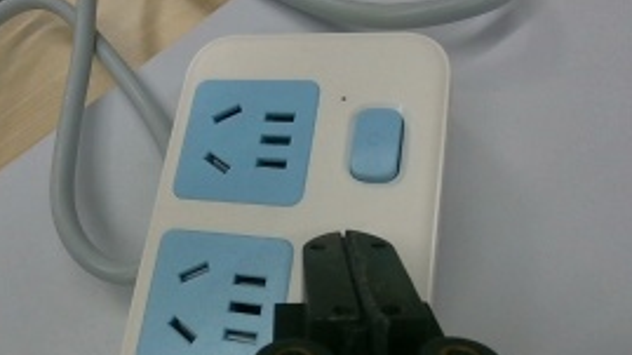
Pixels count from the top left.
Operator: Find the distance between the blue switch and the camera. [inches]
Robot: 4.7
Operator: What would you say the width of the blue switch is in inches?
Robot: 0.4
